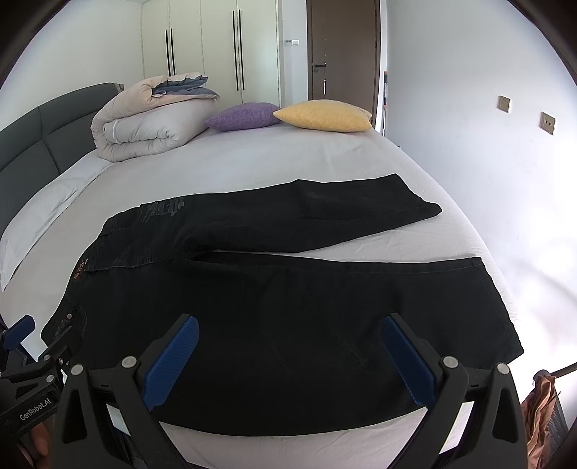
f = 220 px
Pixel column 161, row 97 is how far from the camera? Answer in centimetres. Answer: 76.7 centimetres
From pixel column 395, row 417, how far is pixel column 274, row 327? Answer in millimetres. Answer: 158 millimetres
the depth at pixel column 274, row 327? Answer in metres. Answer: 0.229 metres
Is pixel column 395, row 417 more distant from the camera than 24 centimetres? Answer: no
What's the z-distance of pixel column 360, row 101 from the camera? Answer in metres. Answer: 2.534 metres
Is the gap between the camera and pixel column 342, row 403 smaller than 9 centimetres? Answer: no
